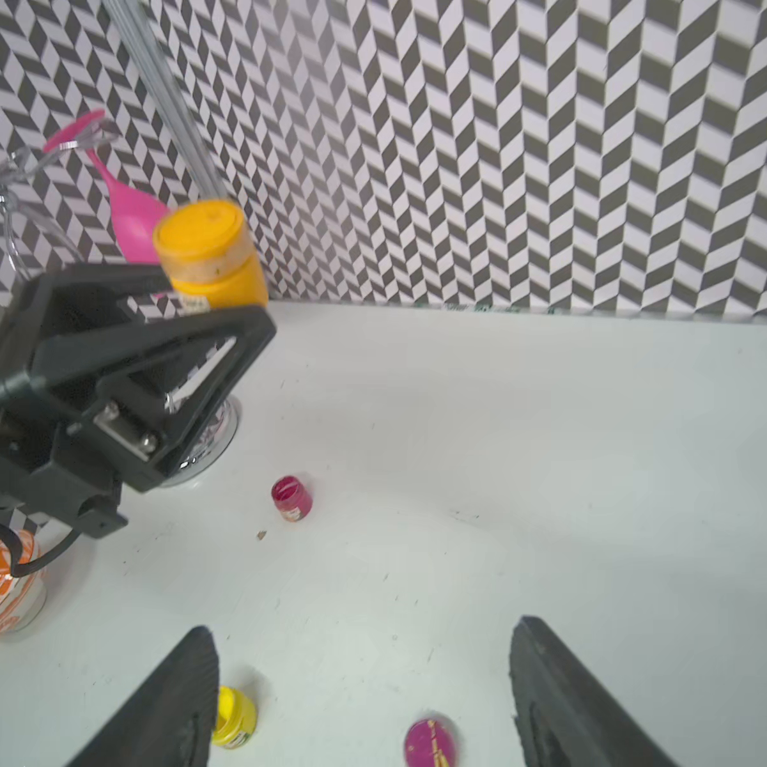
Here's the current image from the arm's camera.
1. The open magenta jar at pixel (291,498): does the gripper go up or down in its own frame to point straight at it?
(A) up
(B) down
B
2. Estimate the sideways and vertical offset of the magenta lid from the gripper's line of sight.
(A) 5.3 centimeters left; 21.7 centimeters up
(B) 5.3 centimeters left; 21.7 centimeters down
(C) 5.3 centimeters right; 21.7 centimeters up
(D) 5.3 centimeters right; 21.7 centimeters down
D
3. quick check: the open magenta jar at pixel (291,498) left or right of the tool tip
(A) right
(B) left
B
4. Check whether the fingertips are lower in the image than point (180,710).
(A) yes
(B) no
B
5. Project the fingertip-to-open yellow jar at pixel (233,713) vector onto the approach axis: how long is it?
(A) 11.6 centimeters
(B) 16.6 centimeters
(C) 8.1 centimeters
A
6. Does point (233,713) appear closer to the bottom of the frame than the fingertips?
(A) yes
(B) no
A
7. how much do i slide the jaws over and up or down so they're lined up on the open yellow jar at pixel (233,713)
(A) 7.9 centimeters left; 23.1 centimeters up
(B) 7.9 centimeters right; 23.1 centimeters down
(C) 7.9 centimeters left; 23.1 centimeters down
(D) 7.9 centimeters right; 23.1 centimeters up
C
